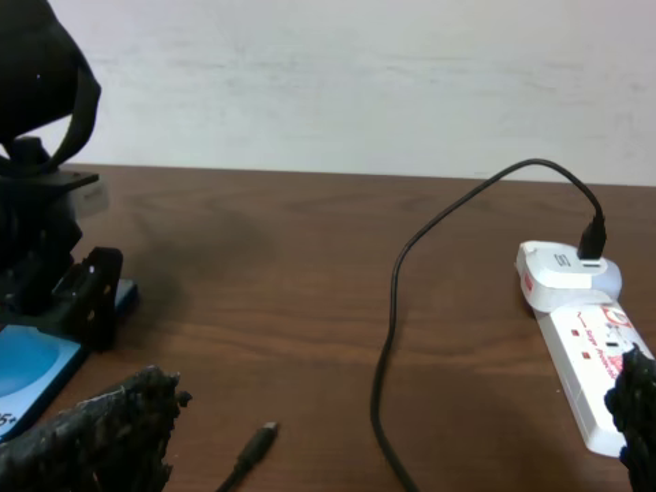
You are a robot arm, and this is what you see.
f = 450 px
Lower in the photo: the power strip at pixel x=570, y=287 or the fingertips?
In the photo, the fingertips appear lower than the power strip at pixel x=570, y=287.
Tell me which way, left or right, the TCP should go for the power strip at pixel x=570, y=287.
right
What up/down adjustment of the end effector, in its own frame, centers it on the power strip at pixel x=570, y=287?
It's 94 mm down in the gripper's frame.
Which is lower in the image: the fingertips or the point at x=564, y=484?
In the image, the point at x=564, y=484 appears lower than the fingertips.
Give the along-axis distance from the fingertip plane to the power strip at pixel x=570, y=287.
213 mm ahead.
